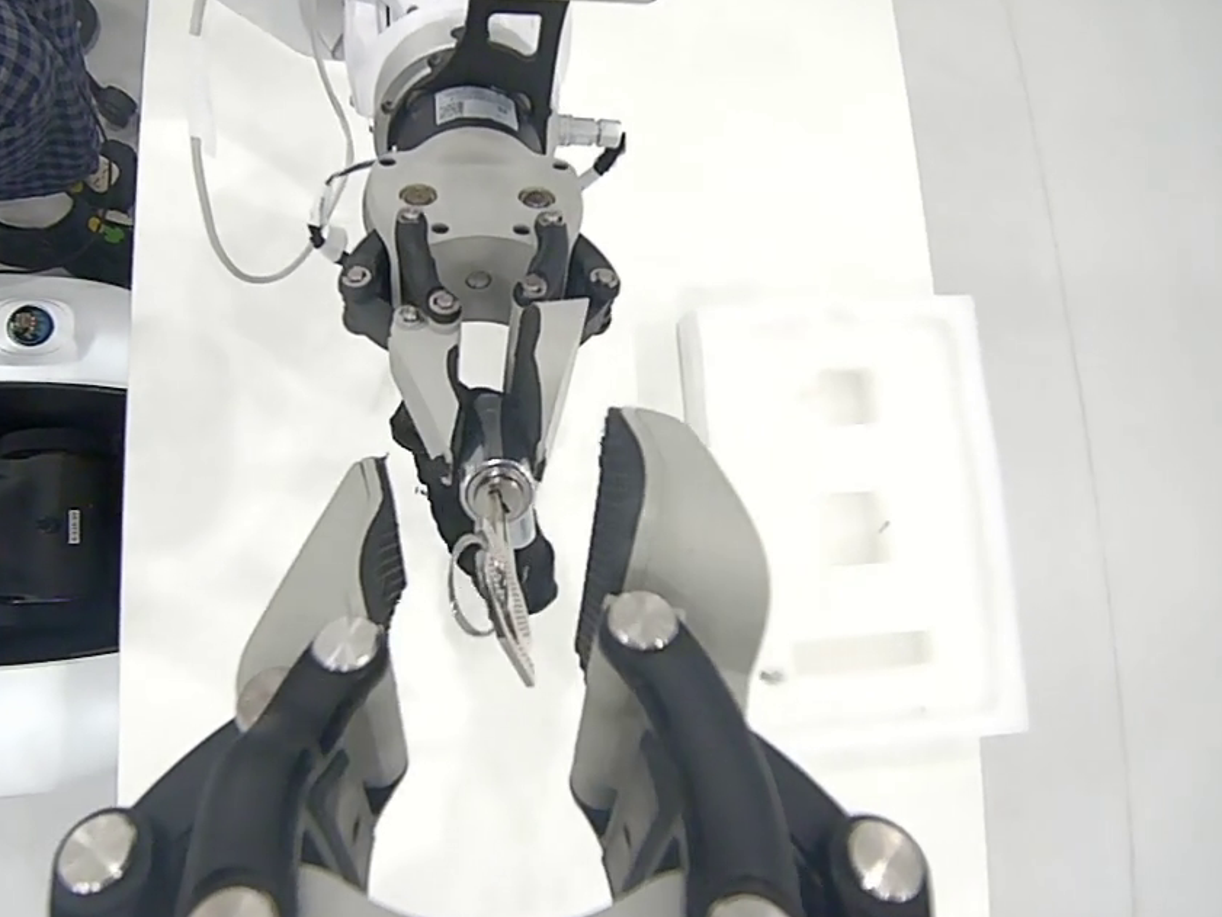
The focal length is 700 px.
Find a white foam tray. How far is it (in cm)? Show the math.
Location: (847, 422)
Opposite edges: (825, 306), (881, 744)
Size in pixels = √((881 − 825)² + (744 − 306)²) = 442 px
Actual size ≈ 29.9 cm
Depth = focal length × actual size / size in pixels = 700 × 29.9 / 442 = 47.4 cm
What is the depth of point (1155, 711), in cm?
110.1
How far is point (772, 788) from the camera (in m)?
0.071
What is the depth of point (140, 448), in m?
0.484
